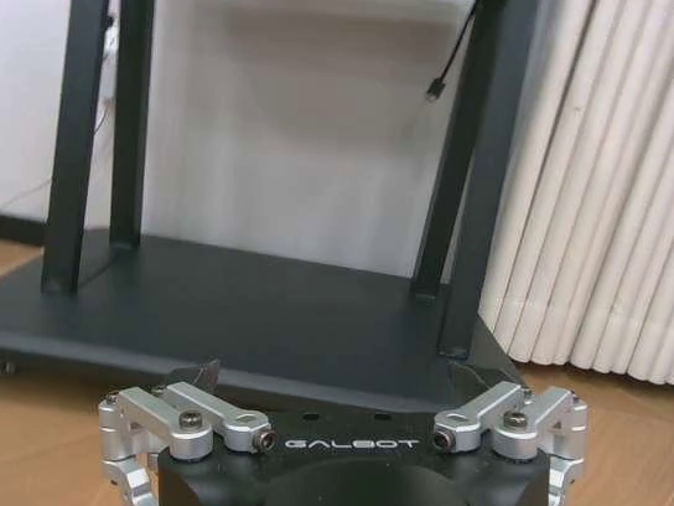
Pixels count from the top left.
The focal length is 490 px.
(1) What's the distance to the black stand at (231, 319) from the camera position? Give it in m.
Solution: 0.632
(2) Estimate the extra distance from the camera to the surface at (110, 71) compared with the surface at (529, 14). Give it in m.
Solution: 0.225
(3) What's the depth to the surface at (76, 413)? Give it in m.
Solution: 0.532
